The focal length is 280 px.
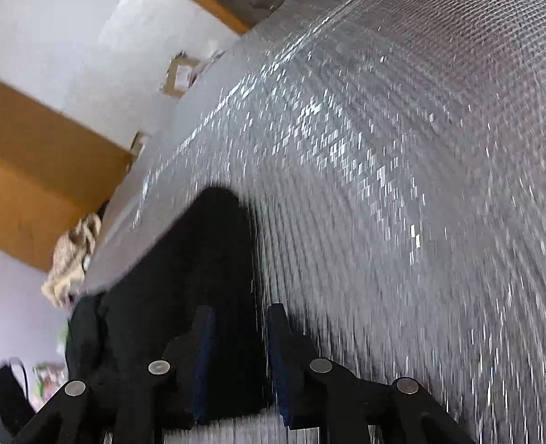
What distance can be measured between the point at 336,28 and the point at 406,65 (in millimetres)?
130

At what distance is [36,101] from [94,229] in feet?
3.354

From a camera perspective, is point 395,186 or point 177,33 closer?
point 395,186

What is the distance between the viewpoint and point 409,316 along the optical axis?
0.289 feet

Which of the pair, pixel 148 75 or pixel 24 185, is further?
pixel 148 75

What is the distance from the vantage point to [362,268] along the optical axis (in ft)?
0.368

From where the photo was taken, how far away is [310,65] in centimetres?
22.8

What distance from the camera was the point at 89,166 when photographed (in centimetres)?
124.4

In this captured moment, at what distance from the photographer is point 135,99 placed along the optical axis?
4.323ft

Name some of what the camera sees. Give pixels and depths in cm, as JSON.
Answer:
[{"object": "foil", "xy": [428, 154], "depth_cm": 11.0}, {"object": "beige cloth", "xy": [76, 255], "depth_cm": 91.9}, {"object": "wooden cabinet", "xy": [16, 172], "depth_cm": 86.7}]

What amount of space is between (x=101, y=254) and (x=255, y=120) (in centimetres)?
48.9

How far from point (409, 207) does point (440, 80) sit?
79 mm

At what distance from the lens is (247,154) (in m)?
0.229

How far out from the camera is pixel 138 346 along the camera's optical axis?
0.182 meters

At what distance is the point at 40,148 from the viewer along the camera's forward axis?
1024 millimetres

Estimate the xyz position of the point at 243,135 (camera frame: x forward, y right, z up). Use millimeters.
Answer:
(255, -27, 81)

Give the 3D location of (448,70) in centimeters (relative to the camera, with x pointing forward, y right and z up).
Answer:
(11.7, 9.8, 8.4)

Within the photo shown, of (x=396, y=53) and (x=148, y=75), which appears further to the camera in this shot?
(x=148, y=75)
